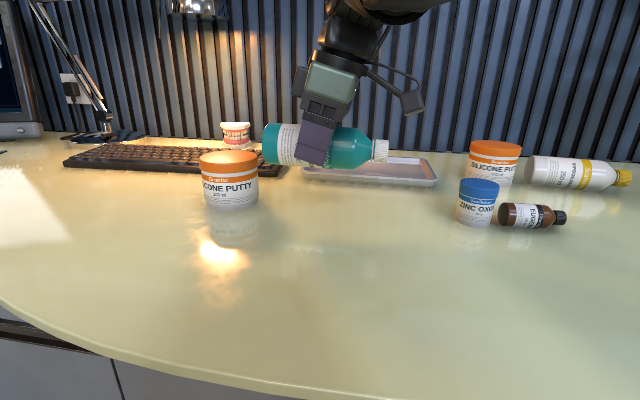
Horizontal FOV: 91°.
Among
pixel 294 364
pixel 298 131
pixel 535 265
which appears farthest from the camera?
pixel 298 131

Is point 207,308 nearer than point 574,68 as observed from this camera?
Yes

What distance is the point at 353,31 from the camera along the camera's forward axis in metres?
0.353

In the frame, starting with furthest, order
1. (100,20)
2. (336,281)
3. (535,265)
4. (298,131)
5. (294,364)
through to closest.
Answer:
(100,20)
(298,131)
(535,265)
(336,281)
(294,364)

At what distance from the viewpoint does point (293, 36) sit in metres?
0.800

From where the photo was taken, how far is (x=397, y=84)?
0.789 meters

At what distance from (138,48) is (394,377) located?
1006mm

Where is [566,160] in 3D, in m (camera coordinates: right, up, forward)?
(0.431, 0.069, 0.554)

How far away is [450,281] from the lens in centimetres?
30.7

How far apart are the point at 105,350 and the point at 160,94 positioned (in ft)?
2.769

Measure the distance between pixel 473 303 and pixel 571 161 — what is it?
437 millimetres

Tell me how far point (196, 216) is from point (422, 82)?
0.636 metres

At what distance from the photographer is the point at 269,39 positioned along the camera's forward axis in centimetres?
80.1

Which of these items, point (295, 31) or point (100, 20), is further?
point (100, 20)

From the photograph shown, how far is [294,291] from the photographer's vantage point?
28.8 cm

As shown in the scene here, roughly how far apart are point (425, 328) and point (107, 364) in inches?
17.22

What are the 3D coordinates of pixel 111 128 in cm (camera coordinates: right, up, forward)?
(-55.7, 19.1, 84.5)

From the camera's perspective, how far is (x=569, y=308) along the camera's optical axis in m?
0.274

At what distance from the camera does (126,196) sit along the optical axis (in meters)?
0.498

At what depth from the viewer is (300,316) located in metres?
0.259

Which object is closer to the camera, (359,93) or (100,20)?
(359,93)

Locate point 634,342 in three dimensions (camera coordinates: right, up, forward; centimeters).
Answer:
(23.8, -10.8, 24.0)

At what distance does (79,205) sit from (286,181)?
1.036 ft
